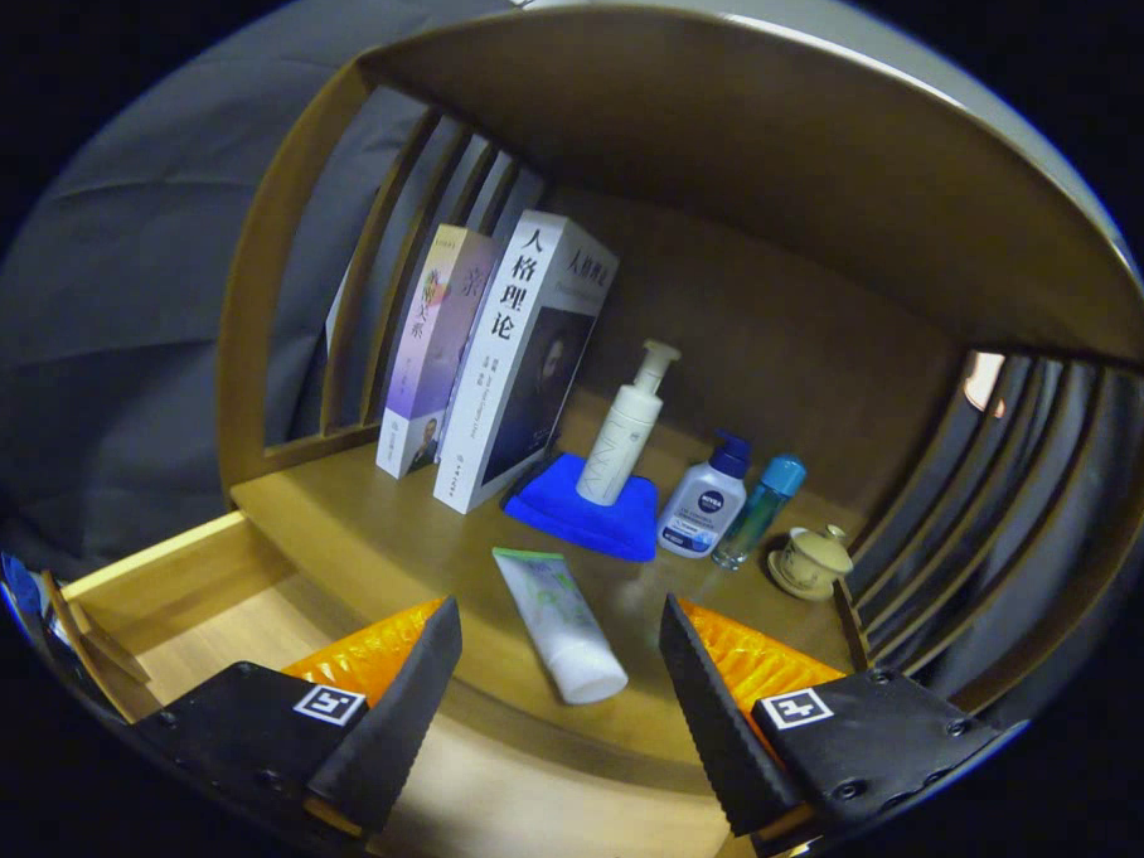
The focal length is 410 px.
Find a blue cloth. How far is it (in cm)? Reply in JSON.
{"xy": [610, 529], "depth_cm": 33.7}
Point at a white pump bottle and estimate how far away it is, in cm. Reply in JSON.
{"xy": [628, 425], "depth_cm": 35.6}
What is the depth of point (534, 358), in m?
0.30
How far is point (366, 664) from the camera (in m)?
0.09
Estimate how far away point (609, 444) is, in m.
0.36
